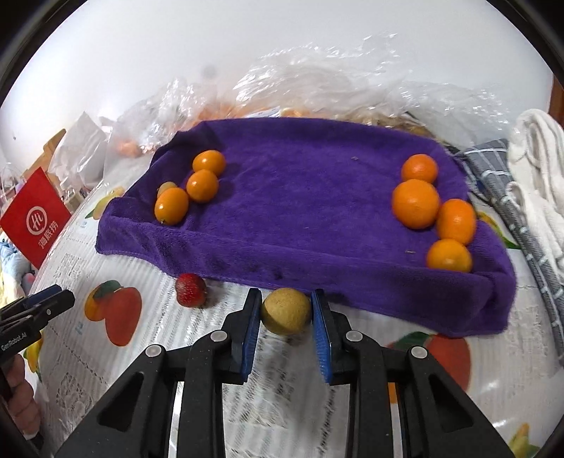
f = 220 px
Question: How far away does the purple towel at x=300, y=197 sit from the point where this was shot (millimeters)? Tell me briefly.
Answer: Depth: 193 millimeters.

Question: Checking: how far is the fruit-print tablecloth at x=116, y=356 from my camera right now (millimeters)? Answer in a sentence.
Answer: I'd estimate 109 millimeters.

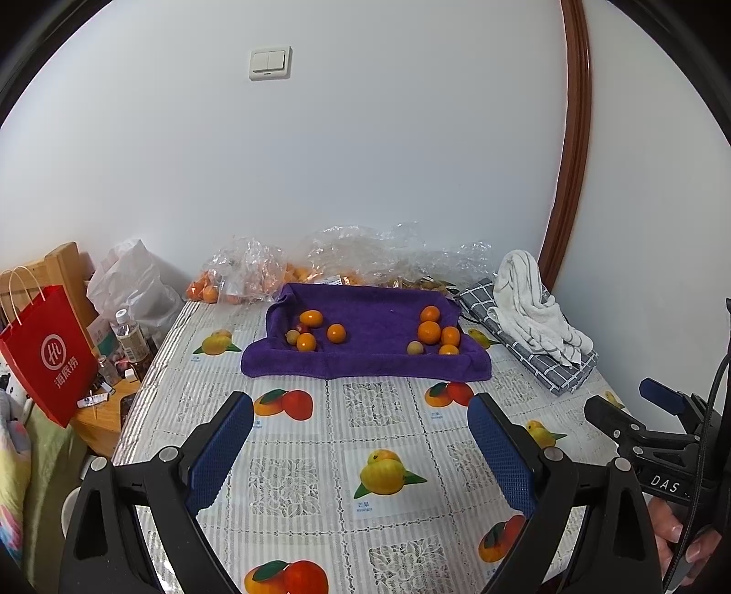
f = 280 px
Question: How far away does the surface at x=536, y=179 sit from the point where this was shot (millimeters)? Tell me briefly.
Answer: Depth: 590 millimeters.

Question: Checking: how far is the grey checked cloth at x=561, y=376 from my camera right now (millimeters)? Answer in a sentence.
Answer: I'd estimate 402 millimeters.

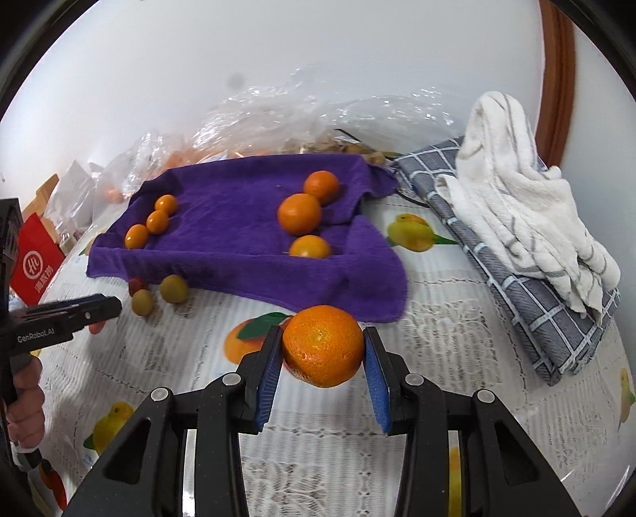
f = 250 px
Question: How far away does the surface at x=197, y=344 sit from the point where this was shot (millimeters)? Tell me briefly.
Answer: Depth: 169 millimeters.

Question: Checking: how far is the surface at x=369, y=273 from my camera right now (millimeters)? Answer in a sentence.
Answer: I'd estimate 166 millimeters.

